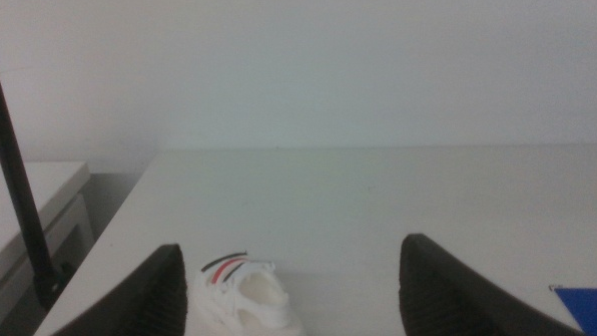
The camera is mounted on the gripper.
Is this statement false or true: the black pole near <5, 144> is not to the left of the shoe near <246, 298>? false
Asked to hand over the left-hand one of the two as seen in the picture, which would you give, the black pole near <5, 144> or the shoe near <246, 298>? the black pole
